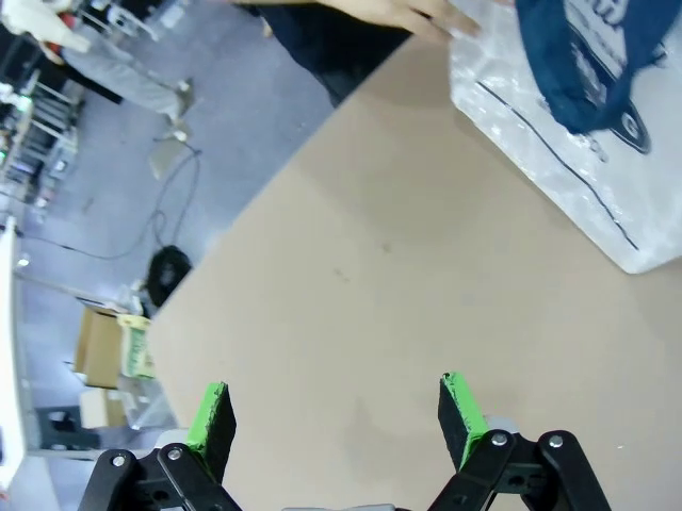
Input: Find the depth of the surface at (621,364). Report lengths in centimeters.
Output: 25.8 cm or so.
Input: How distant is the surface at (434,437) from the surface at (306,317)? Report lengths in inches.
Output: That's roughly 7.3 in.
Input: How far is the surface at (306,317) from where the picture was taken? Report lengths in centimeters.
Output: The depth is 41.5 cm.
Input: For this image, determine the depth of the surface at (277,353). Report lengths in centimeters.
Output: It's roughly 42.4 cm from the lens.
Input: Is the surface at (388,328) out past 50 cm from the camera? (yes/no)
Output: no
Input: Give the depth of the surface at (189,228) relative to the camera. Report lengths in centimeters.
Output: 175.5 cm.
